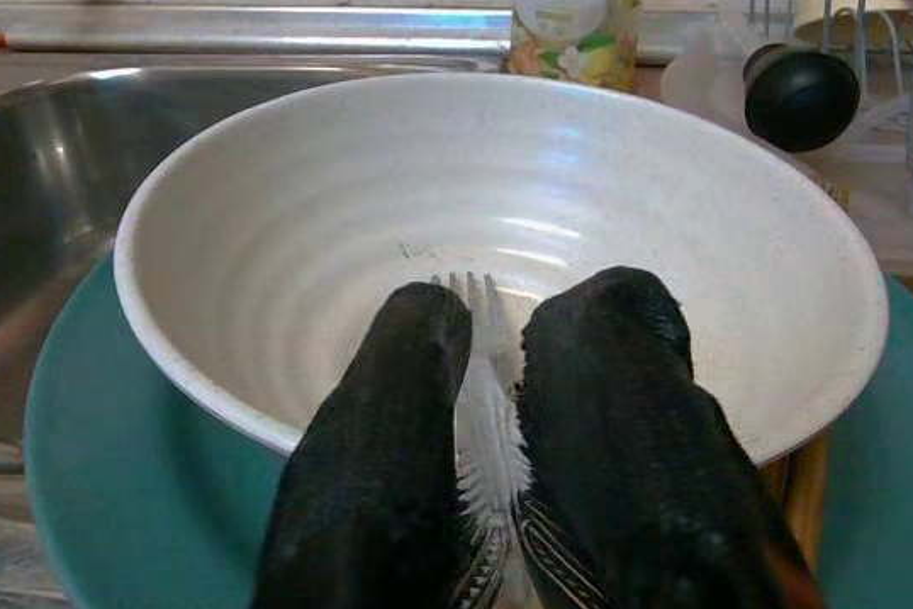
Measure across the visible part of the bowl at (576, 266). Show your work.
Actual size ≈ 16.0 cm
Edges: (114, 259), (879, 272)
Size in pixels = √((879 - 114)² + (272 - 259)²) = 765 px
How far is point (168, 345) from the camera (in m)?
0.122
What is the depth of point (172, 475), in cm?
15.1
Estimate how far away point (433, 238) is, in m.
0.226
